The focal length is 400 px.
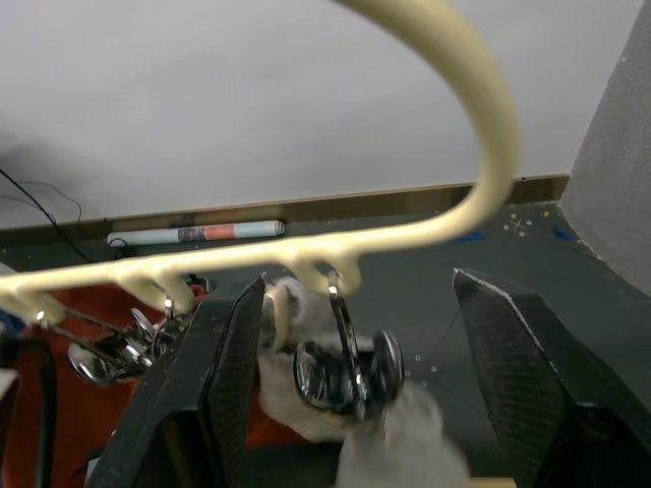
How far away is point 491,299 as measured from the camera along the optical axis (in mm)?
86

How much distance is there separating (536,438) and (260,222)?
3.392 ft

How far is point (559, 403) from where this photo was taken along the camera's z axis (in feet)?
0.205

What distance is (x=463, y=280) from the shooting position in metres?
0.103

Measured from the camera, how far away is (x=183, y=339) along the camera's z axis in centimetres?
7.3

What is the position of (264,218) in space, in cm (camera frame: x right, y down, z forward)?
(-16.7, -6.3, 108.9)

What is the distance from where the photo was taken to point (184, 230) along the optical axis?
3.581 ft

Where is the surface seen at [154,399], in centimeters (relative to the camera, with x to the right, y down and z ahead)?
(-2.7, 2.5, 6.2)

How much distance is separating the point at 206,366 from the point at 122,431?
0.050 feet

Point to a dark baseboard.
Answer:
[407,200]

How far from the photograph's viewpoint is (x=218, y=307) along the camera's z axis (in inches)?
3.10

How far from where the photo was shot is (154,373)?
0.067 metres

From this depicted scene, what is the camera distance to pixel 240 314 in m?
0.080
